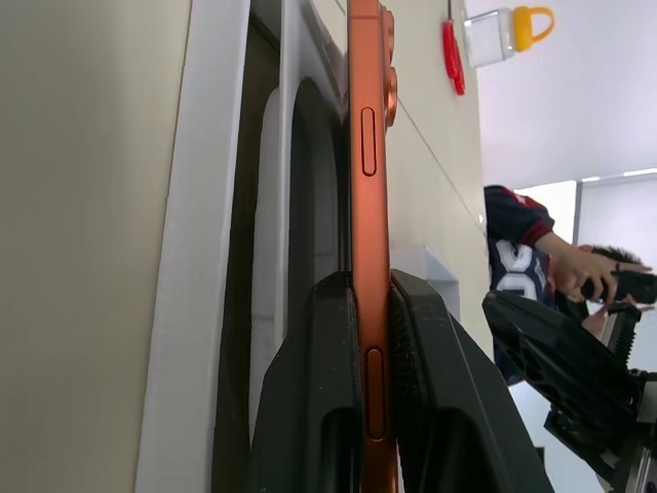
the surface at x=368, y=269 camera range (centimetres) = 8.3
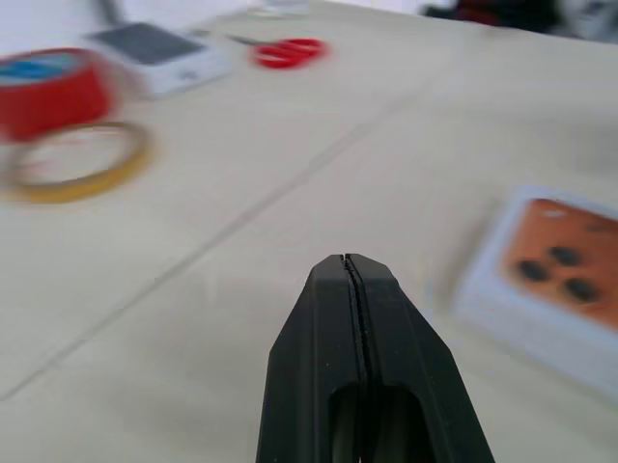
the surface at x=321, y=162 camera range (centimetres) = 29.5
